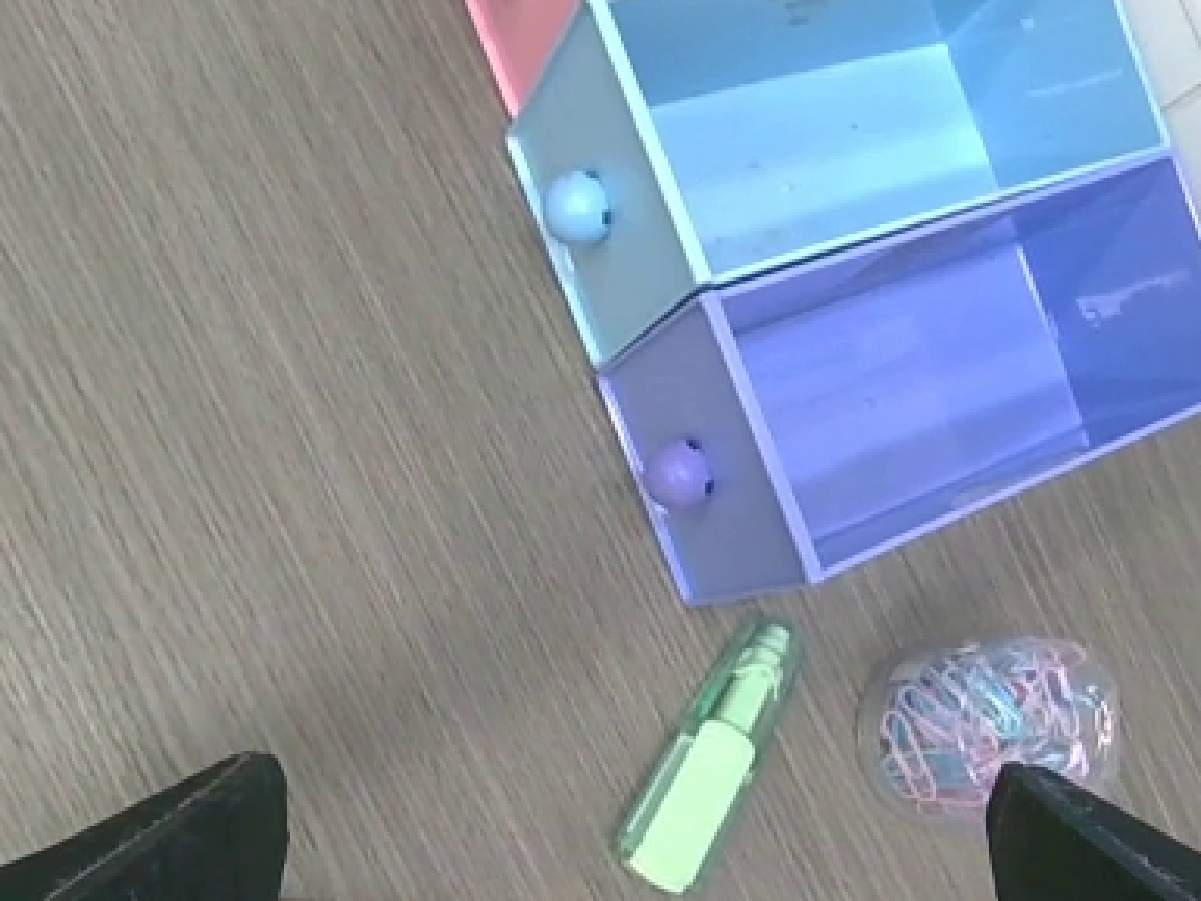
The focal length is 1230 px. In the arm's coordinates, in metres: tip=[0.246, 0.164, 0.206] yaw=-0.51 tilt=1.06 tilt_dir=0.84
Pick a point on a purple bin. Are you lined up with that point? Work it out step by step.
Purple bin: pixel (831, 406)
Where the gripper would land, going straight down: (377, 796)
Error right in the picture ≈ 0.134 m
Error up in the picture ≈ 0.122 m
Picture right, in the arm's axes = (cos(yaw), sin(yaw)) = (cos(-0.51), sin(-0.51)) = (0.873, -0.488)
Picture up, in the arm's axes = (-sin(yaw), cos(yaw)) = (0.488, 0.873)
Move = error right · picture right + error up · picture up = 0.134 · (0.873, -0.488) + 0.122 · (0.488, 0.873) = (0.177, 0.041) m
New position = tip + move = (0.246, 0.164) + (0.177, 0.041) = (0.423, 0.205) m
Length of the move = √(0.177² + 0.041²) = 0.182 m
Lined up (within 0.02 m)? 0.182 ≥ 0.02, so no
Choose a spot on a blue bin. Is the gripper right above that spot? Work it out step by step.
Blue bin: pixel (750, 123)
Where the gripper would land, going straight down: (377, 796)
Error right in the picture ≈ 0.104 m
Error up in the picture ≈ 0.209 m
Picture right, in the arm's axes = (cos(yaw), sin(yaw)) = (cos(-0.51), sin(-0.51)) = (0.873, -0.488)
Picture up, in the arm's axes = (-sin(yaw), cos(yaw)) = (0.488, 0.873)
Move = error right · picture right + error up · picture up = 0.104 · (0.873, -0.488) + 0.209 · (0.488, 0.873) = (0.193, 0.132) m
New position = tip + move = (0.246, 0.164) + (0.193, 0.132) = (0.439, 0.296) m
Length of the move = √(0.193² + 0.132²) = 0.234 m
Lined up (within 0.02 m)? 0.234 ≥ 0.02, so no
